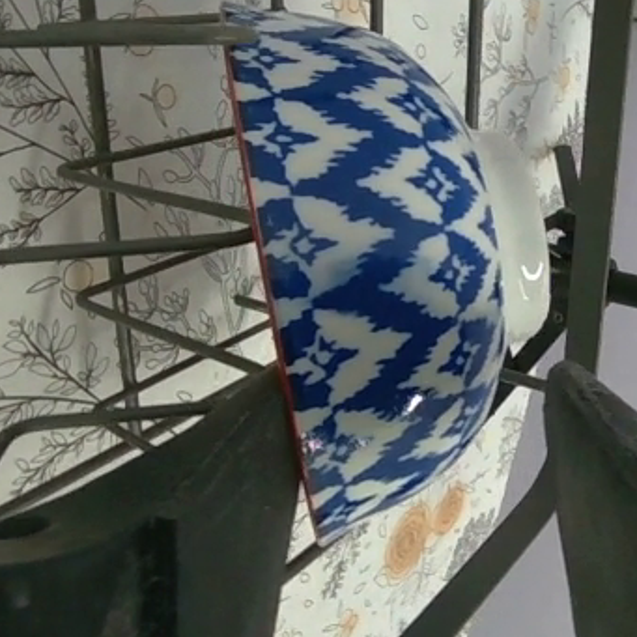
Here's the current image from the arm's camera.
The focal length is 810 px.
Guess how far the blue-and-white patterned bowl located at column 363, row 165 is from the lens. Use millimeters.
I'd estimate 122 mm.

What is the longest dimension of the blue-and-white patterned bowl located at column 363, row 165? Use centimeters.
Roughly 8.3 cm.

